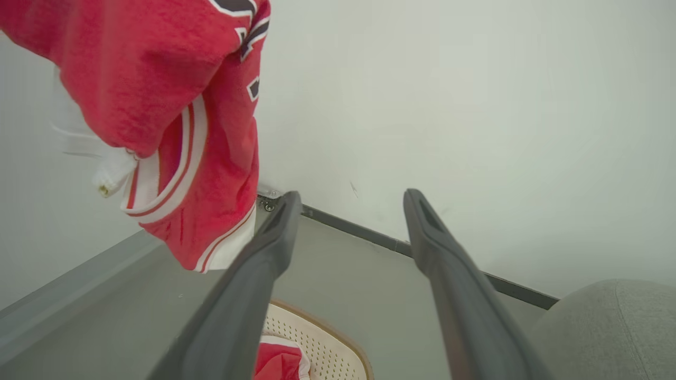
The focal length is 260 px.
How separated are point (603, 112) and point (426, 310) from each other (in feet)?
1.868

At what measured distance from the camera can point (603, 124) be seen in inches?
18.45

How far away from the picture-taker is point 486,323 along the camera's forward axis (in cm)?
6.1

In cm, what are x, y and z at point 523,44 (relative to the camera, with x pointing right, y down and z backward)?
(34.3, -30.6, -47.6)

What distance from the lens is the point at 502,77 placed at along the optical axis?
51.5 centimetres

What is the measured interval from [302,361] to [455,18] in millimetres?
742

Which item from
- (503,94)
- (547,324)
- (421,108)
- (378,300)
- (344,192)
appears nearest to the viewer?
(547,324)

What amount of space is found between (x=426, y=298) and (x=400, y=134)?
1.494ft

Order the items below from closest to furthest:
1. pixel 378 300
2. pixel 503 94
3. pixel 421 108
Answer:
pixel 503 94
pixel 421 108
pixel 378 300

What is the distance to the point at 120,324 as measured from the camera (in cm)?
62.8

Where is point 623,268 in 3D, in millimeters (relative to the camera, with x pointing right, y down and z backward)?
(632, 135, -552)

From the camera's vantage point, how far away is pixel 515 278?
0.691m

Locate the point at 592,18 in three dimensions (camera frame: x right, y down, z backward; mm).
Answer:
(426, -318, -413)

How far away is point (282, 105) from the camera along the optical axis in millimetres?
802

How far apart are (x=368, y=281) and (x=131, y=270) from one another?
707 millimetres

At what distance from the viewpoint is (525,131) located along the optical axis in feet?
1.760

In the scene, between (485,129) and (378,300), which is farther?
(378,300)

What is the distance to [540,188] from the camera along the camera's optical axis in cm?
56.8

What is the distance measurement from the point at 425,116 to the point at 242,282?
640mm

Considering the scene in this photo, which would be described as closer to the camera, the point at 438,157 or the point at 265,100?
the point at 438,157

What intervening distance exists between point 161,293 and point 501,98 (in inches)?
37.84

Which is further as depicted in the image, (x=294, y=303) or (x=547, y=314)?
(x=294, y=303)

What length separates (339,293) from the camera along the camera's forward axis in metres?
0.734
